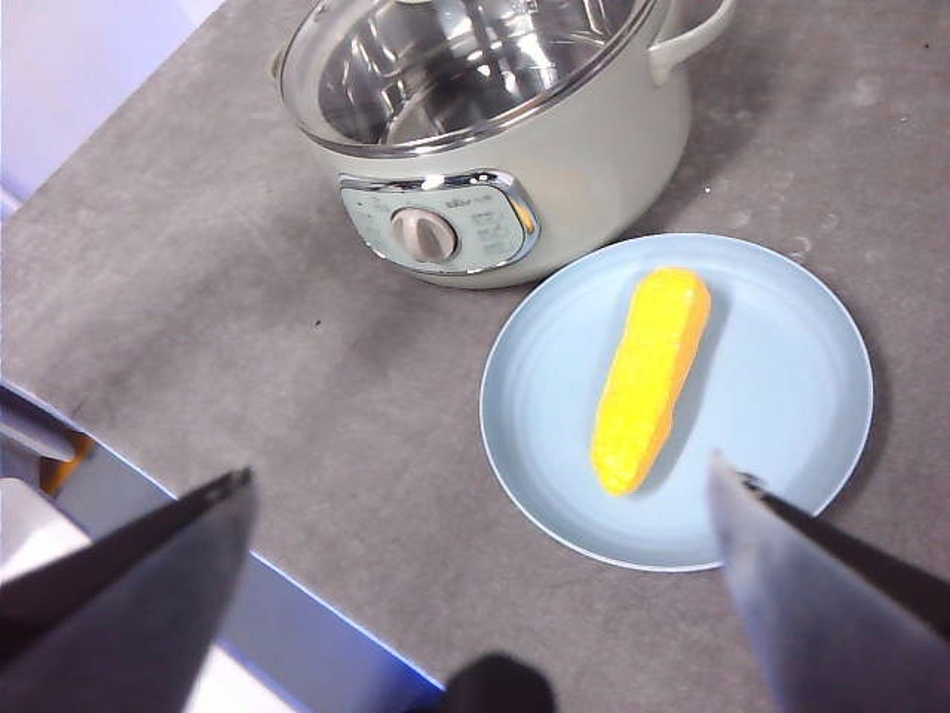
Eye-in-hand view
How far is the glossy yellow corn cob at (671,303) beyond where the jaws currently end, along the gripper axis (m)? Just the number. 0.228
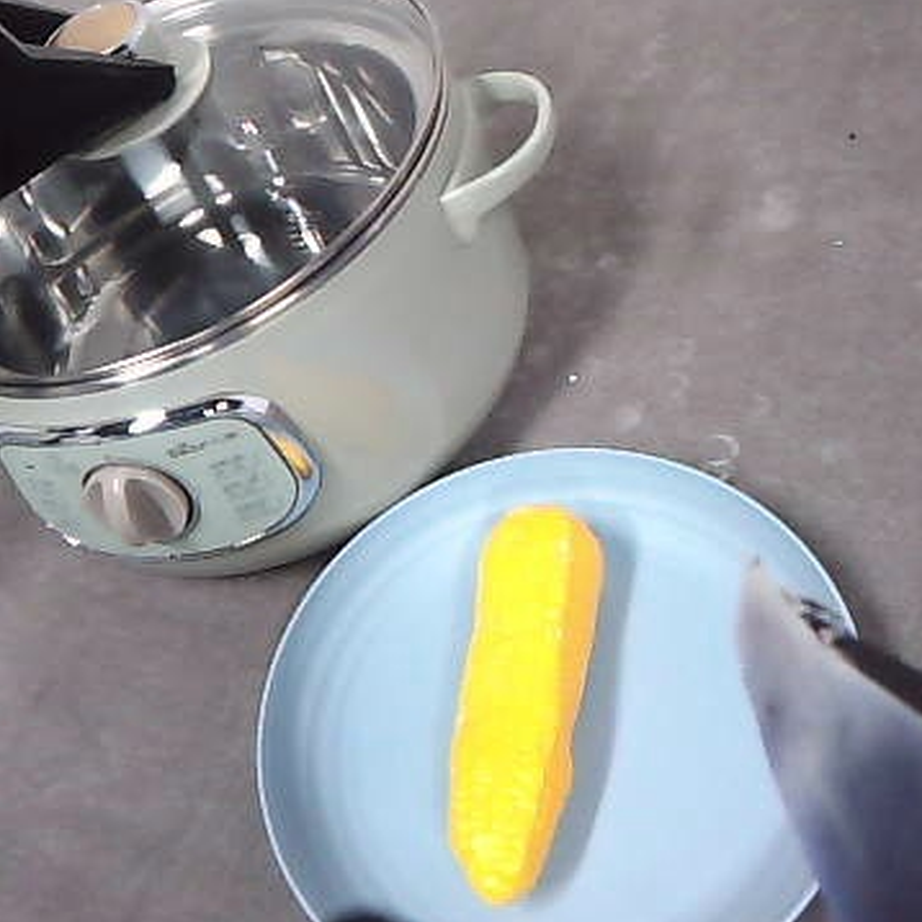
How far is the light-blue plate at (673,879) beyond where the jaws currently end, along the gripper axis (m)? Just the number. 0.154
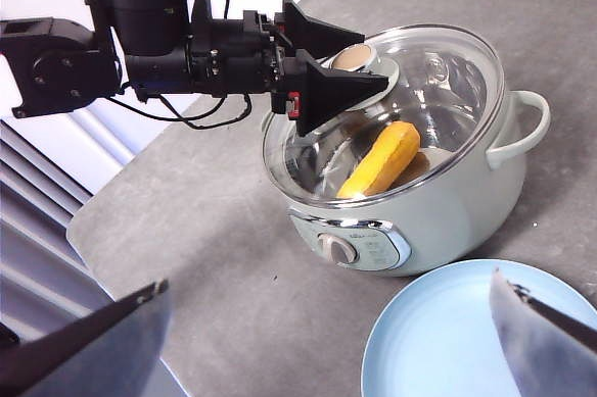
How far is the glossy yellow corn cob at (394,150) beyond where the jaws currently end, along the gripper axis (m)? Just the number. 0.342
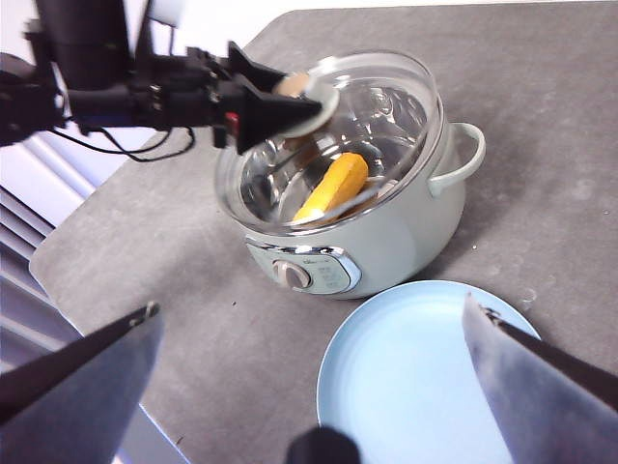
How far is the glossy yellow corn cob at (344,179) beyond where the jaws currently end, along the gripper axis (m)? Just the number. 0.344
